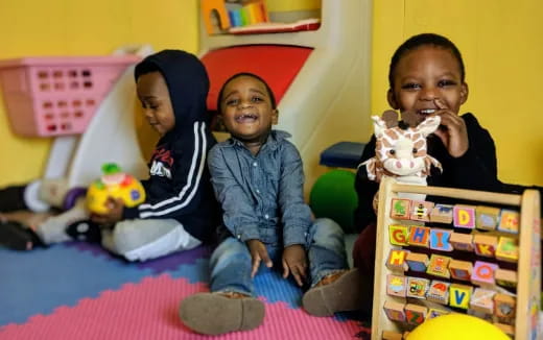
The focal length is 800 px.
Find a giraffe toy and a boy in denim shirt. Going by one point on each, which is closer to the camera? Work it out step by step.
Giraffe toy: pixel (402, 151), depth ≈ 157.5 cm
Boy in denim shirt: pixel (265, 221), depth ≈ 202.7 cm
Depths: 157.5 < 202.7
Answer: giraffe toy
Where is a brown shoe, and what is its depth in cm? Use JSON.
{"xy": [220, 313], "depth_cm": 167.5}
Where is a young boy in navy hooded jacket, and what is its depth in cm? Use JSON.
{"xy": [169, 165], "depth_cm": 222.0}
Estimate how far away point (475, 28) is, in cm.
219.9
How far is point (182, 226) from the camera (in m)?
2.192
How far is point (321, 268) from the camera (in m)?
1.833
